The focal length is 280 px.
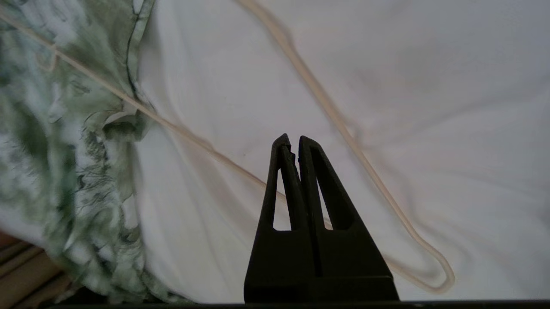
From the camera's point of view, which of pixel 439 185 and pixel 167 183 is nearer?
pixel 439 185

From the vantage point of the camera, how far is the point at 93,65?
0.695ft

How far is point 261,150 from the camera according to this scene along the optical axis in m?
0.180

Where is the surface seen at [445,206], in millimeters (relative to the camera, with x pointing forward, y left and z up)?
(149, -95, -28)

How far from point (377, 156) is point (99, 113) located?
22.0cm

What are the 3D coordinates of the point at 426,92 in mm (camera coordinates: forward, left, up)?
(127, -72, 29)

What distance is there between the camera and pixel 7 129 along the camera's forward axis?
1.058ft

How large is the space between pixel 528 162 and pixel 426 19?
9.1 centimetres

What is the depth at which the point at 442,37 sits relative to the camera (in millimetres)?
117

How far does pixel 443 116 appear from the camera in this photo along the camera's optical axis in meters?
0.130

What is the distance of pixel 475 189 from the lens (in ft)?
0.470

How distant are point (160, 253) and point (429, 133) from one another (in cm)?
31.1

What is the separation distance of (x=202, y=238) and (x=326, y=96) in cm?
18.9

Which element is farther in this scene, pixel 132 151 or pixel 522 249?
pixel 132 151

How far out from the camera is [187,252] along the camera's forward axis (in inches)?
11.38

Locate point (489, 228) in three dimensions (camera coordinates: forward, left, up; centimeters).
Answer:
(15.1, -12.1, -4.2)

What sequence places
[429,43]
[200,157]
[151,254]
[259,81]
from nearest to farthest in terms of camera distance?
[429,43] < [259,81] < [200,157] < [151,254]

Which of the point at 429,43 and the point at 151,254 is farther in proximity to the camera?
the point at 151,254

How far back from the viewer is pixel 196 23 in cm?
16.2

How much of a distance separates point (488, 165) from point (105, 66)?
0.845 feet

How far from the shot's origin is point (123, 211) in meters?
0.291

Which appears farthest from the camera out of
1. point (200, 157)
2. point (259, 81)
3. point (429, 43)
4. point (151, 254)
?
point (151, 254)

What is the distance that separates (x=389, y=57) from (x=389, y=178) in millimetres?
64
